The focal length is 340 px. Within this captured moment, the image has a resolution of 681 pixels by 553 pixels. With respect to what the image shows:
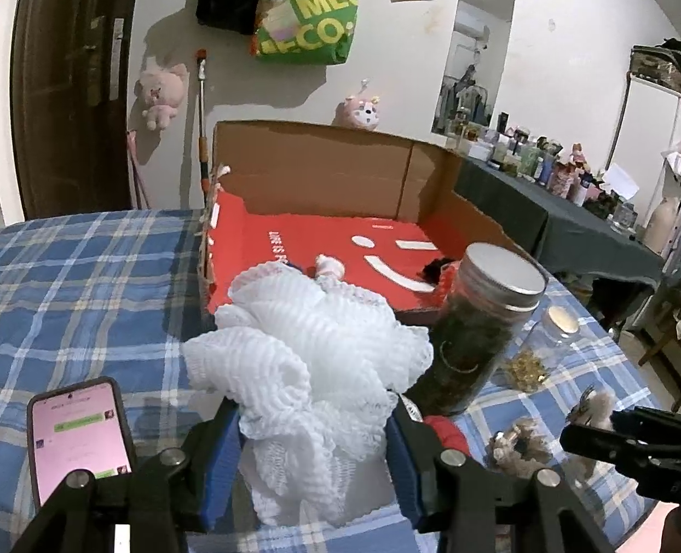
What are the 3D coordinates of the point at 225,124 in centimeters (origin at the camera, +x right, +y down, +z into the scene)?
(-14.5, -20.3, 39.0)

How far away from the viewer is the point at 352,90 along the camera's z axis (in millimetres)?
1188

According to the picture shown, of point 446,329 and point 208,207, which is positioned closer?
point 446,329

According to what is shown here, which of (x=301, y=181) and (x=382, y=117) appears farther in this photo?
(x=382, y=117)

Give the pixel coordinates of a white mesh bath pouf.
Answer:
[311,356]

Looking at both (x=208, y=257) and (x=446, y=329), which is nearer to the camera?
(x=446, y=329)

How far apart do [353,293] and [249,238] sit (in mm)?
308

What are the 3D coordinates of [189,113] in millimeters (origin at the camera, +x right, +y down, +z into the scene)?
(-559, -643, 1091)

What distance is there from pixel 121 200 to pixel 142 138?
43.1cm

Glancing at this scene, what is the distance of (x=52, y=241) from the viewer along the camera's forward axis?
33.4 cm

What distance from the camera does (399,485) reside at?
7.8 centimetres

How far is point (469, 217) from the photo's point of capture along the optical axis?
0.466 m

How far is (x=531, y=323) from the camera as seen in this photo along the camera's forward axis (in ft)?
1.236

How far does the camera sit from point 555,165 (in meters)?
1.206

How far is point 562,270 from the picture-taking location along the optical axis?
986 millimetres

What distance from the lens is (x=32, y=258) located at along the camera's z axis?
296 mm

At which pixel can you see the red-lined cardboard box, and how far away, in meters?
(328, 170), 0.470 meters

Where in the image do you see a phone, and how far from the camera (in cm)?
[79, 438], 14.6 cm

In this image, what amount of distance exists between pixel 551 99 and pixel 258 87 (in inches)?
55.89

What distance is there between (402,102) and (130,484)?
4.777 ft
